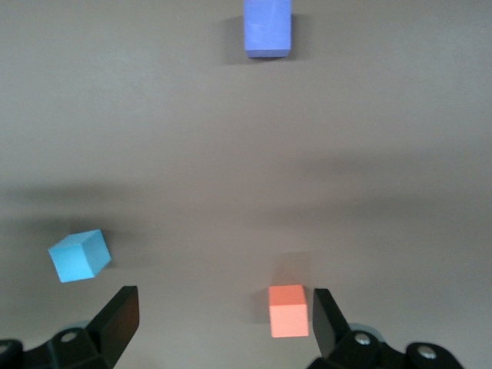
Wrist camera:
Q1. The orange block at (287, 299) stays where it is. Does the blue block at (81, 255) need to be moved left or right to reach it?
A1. Right

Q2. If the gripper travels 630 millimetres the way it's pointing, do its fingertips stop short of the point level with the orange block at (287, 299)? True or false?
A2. False

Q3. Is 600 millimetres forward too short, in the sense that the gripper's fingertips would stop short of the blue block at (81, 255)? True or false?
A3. False

